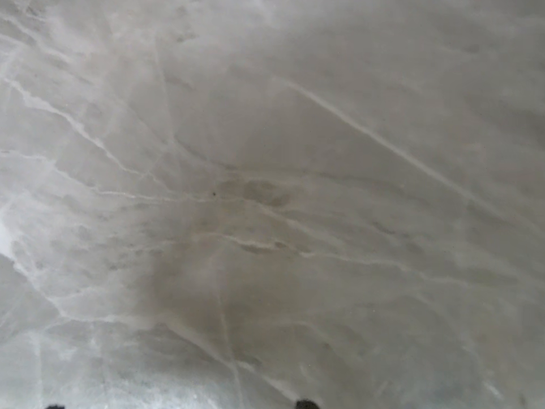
- depth to pixel <428, 40> (cm): 11.7
- pixel <351, 188>–pixel <300, 216> distance (cm): 1.5
- sensor-to-pixel <530, 342> distance (cm): 11.9
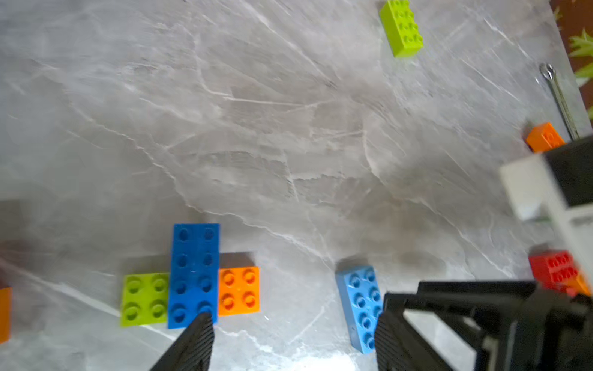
- depth to pixel <96, 37> (cm): 21.8
- pixel <327, 242>–pixel <96, 37> distance (cm): 27.1
- sensor-to-pixel <52, 231> distance (cm): 18.3
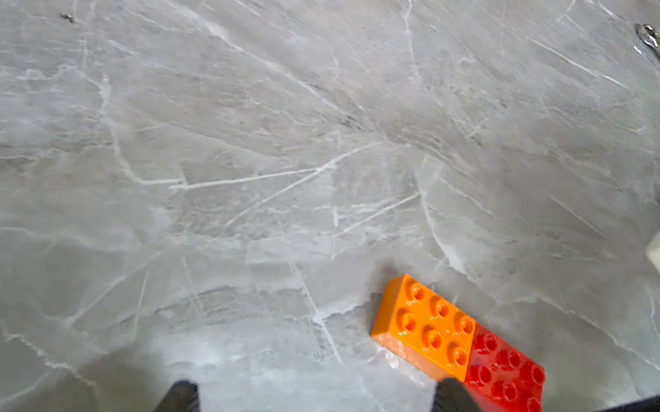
- depth to pixel <116, 173> (cm): 23.3
- pixel <116, 173>–pixel <363, 208> distance (cm): 13.8
- sensor-to-pixel <11, 235> distance (cm): 20.7
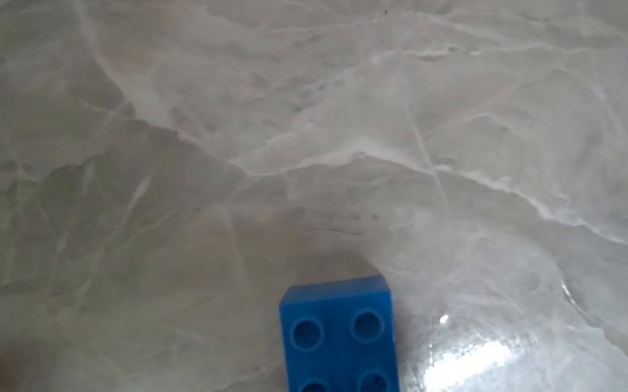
- depth to pixel <210, 316> (cm): 12.1
- pixel <210, 316>–pixel <410, 327> distance (cm): 6.6
- sensor-to-pixel <93, 57> distance (cm): 12.5
